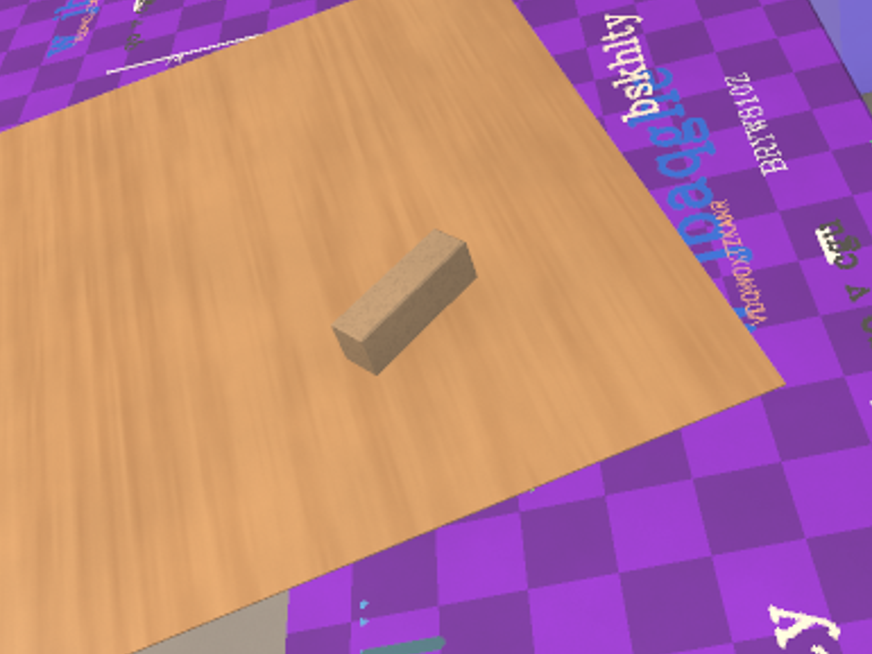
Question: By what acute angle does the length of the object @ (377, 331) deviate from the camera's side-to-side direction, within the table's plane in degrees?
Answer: approximately 47°

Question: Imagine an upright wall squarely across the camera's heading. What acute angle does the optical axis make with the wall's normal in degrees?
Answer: approximately 45°

